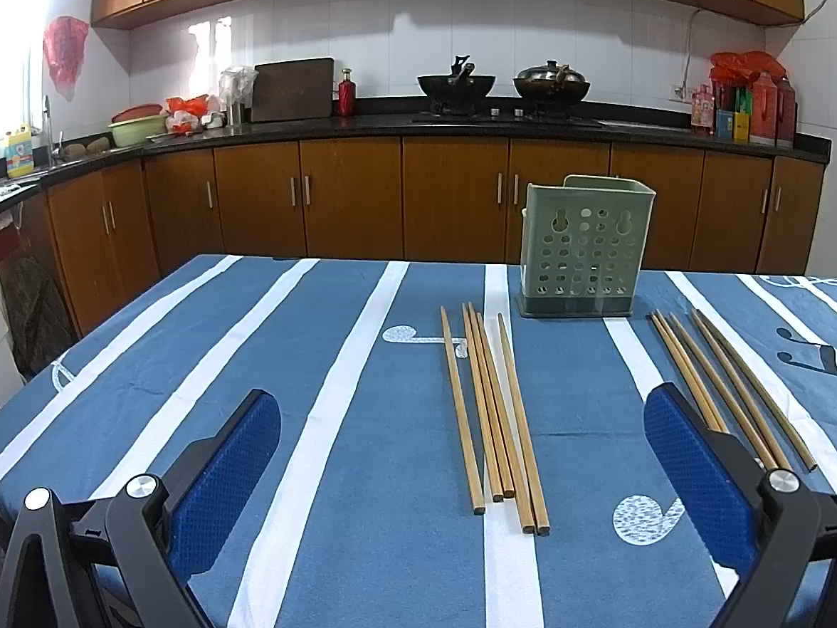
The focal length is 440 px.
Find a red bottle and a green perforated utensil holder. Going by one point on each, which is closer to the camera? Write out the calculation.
Red bottle: at (347, 89), depth ≈ 189.5 cm
Green perforated utensil holder: at (584, 231), depth ≈ 43.6 cm
Compare the depths: 43.6 < 189.5
Answer: green perforated utensil holder
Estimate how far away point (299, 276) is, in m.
0.56
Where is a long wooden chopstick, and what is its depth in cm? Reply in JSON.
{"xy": [454, 375], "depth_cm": 36.6}
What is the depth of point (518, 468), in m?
0.26
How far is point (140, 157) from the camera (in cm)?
145.9
